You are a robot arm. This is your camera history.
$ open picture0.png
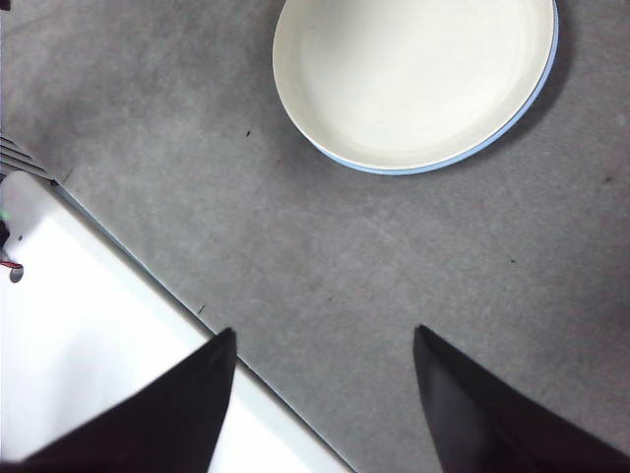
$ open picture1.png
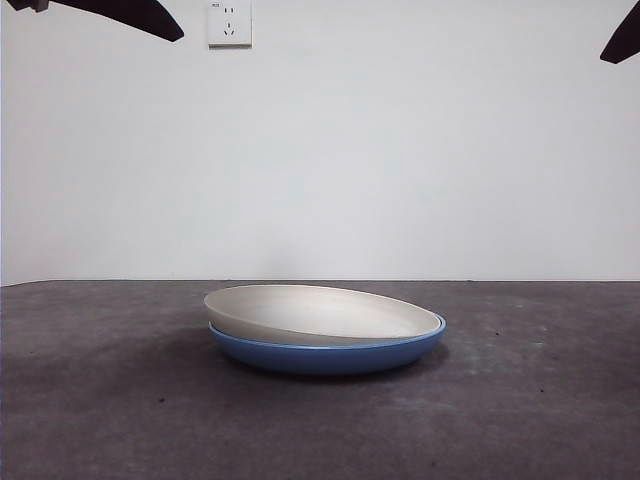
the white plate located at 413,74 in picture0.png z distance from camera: 34.6 centimeters
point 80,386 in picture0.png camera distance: 39.1 centimeters
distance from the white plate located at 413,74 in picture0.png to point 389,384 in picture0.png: 23.3 centimeters
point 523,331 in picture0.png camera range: 28.5 centimeters
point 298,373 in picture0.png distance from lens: 33.0 centimeters
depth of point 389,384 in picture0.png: 30.7 centimeters
